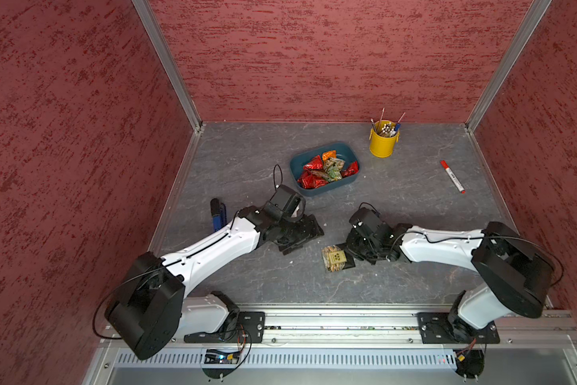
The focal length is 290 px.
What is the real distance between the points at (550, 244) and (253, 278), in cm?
87.8
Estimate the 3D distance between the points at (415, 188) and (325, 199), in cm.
32.7
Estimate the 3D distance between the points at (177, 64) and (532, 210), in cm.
131.4
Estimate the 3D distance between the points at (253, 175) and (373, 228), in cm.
53.7
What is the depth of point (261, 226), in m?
0.59
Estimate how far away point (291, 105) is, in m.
1.20
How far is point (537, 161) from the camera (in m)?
0.90
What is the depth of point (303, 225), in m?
0.75
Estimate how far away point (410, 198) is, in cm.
101.2
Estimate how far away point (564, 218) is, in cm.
80.2
